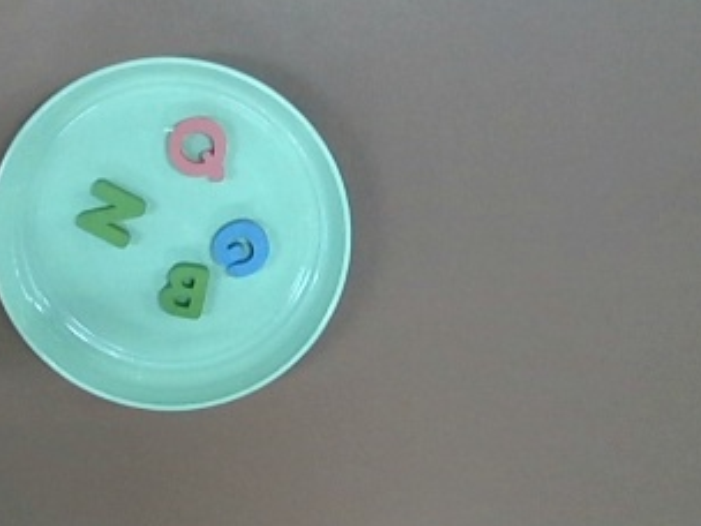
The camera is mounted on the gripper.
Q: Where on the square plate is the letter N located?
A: The plate is round, not square; the N is on its left side.
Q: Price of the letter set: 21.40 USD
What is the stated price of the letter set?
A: 21.40 USD
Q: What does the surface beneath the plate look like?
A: A plain, greyish-brown surface.
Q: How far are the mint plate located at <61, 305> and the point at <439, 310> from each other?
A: roughly 8.6 inches
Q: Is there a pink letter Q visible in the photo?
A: Yes, there is.
